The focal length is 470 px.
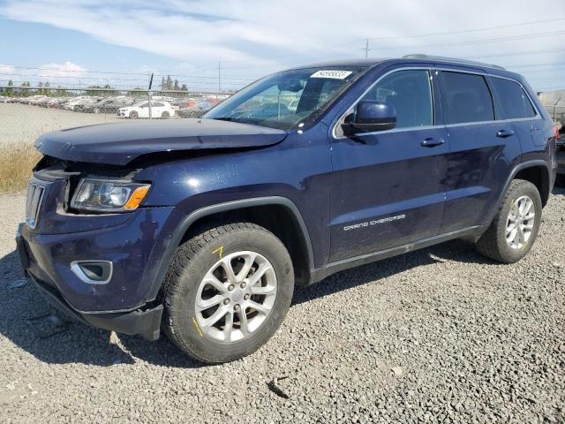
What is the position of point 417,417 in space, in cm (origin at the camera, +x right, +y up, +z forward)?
(68, -104, 238)

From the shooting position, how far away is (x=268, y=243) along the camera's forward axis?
9.29 feet

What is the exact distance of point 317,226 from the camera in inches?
119

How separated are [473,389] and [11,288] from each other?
3.55 meters

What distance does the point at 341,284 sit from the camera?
4051 mm

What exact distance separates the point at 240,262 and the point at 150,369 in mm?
831

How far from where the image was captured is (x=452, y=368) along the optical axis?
2.80 meters

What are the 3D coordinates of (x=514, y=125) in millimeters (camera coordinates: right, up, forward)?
(2125, 789, 4309)

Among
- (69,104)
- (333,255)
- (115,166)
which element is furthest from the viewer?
(69,104)

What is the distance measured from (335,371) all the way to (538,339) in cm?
145

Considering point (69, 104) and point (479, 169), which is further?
point (69, 104)

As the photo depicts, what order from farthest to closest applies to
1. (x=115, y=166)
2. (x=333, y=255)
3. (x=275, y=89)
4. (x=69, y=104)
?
(x=69, y=104) > (x=275, y=89) > (x=333, y=255) > (x=115, y=166)

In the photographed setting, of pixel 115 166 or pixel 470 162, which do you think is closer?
pixel 115 166

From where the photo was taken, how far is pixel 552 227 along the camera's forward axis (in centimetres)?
587

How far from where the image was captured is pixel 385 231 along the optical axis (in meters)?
3.40

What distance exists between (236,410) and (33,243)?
56.7 inches

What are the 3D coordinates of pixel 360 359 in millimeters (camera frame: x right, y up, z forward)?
(481, -910, 2893)

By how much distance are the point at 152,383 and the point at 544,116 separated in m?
4.41

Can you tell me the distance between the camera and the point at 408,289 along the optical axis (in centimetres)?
397

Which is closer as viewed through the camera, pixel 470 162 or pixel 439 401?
pixel 439 401

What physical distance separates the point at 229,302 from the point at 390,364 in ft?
3.42

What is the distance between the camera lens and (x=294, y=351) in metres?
3.01

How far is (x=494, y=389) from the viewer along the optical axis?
2598 millimetres
